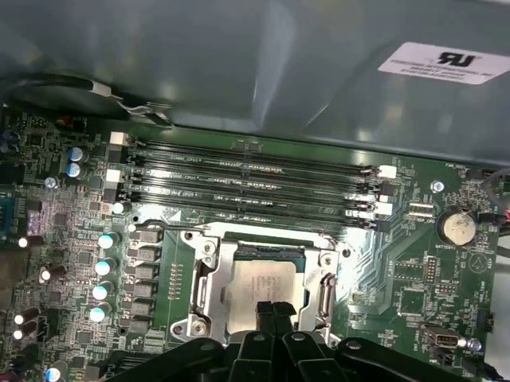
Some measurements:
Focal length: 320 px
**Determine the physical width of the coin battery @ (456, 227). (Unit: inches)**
0.9 in

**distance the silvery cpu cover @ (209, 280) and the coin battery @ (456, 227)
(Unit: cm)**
14.9 cm

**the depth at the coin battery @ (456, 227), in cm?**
18.7 cm

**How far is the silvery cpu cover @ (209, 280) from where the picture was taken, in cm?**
17.6 cm

